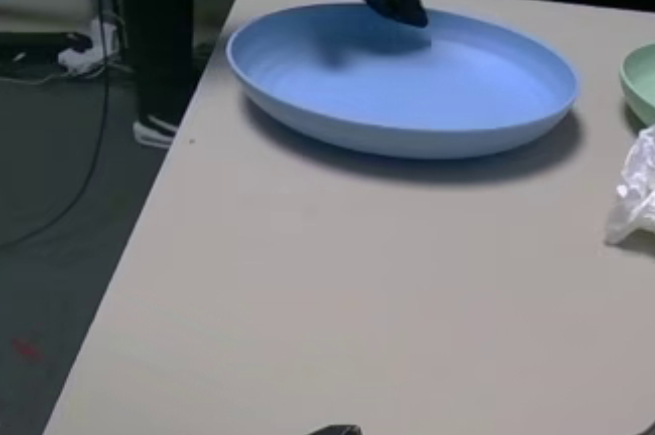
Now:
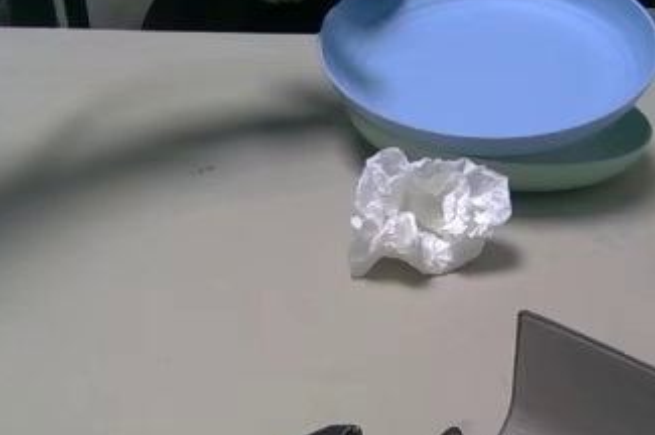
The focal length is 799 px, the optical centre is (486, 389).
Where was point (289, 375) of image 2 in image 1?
[535, 325]
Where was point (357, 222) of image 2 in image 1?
[622, 190]
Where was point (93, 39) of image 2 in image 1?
out of view
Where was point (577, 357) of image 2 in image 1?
out of view
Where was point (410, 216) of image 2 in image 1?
out of view
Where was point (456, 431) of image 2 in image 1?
out of view
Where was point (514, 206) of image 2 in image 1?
out of view
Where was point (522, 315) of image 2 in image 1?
out of view
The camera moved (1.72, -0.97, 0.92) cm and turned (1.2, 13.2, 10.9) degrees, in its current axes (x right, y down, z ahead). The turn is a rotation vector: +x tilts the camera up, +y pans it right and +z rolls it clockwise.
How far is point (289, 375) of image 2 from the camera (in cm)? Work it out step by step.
Same point in image 1: (535, 325)
Lens distortion: small
Without the rotation = (535, 325) rotated by (-1.2, -13.2, -10.9) degrees = (339, 350)
Parallax in x = 339 - 289 = 50 px
Pixels from centre = 339 - 486 = -147 px
Depth = (focal length * move right - pixels from centre * move ahead) / parallax = (799 * 1.72 - (-147) * 0.92) / 50 = (1374.28 - (-135.24)) / 50 = 1509.52 / 50 = 30.2 cm
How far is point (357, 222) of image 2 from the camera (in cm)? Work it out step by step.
Same point in image 1: (622, 190)
Lens distortion: small
Without the rotation = (622, 190) rotated by (-1.2, -13.2, -10.9) degrees = (399, 205)
Parallax in x = 399 - 357 = 42 px
Pixels from centre = 399 - 486 = -87 px
Depth = (focal length * move right - pixels from centre * move ahead) / parallax = (799 * 1.72 - (-87) * 0.92) / 42 = (1374.28 - (-80.04)) / 42 = 1454.32 / 42 = 34.6 cm
